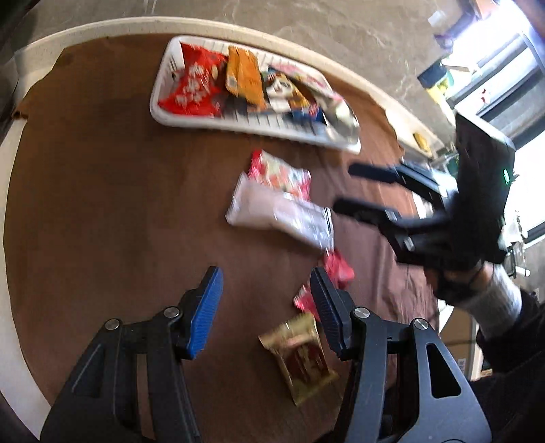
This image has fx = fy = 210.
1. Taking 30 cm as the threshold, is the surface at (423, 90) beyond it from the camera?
yes
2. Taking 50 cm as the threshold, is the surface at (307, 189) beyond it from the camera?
no
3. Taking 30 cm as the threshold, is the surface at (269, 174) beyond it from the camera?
no
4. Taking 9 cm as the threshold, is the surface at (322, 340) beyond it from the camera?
yes
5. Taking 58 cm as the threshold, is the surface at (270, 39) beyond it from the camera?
no
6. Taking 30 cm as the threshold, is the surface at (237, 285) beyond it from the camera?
no
